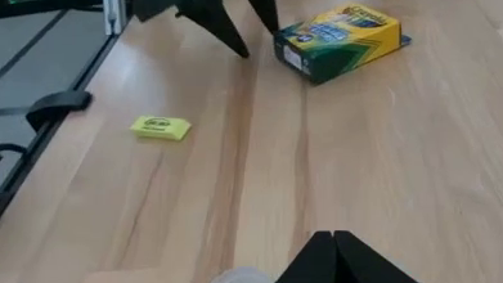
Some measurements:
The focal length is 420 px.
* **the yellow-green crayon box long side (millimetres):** 109
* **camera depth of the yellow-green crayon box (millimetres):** 363
